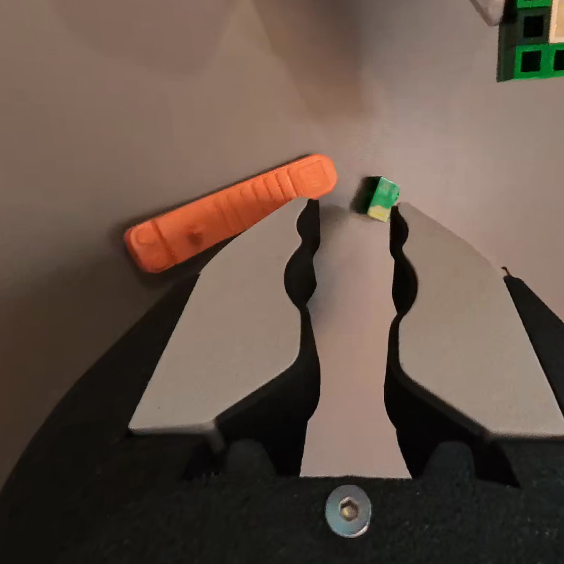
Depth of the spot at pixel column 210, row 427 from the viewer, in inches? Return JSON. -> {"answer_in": 2.7}
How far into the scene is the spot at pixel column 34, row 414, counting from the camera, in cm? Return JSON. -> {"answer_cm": 14.6}
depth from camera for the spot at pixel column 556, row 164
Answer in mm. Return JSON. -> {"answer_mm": 176}
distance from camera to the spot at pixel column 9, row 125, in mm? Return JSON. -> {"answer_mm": 125}
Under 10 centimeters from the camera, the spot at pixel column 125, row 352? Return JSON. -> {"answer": true}
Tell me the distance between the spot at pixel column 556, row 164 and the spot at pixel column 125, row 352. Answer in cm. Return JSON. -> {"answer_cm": 20.4}
